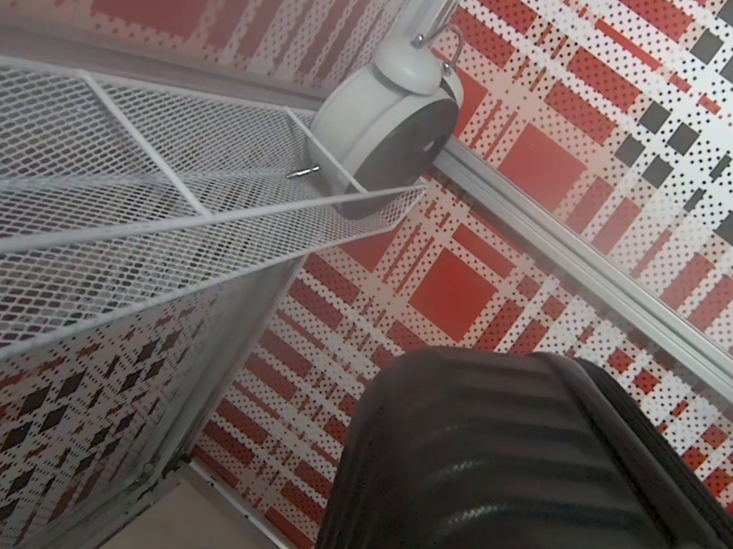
> please estimate depth for point (251, 158)
Use mm. Roughly is fine. Format: JSON
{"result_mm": 369}
> please estimate depth for point (700, 141)
Use mm. Roughly is fine. Format: JSON
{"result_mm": 465}
> please estimate depth for point (439, 146)
Use mm. Roughly is fine. Format: JSON
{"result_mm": 462}
> please estimate depth for point (688, 23)
Use mm. Roughly is fine. Format: JSON
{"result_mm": 453}
> please estimate depth for point (689, 396)
Use mm. Roughly is fine. Format: JSON
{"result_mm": 513}
> please estimate depth for point (334, 293)
Use mm. Roughly is fine. Format: JSON
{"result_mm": 627}
> Checking: how far is point (625, 274) from my camera right now (mm)? Roughly is fine. Format: JSON
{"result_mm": 494}
> How far does point (688, 23) sit from point (700, 141) (mm)? Roughly is fine. Format: JSON
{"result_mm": 94}
